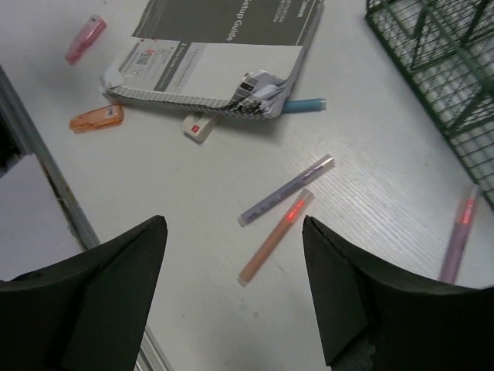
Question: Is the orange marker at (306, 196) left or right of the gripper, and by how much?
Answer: right 2.6 in

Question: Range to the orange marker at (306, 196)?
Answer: 12.5 in

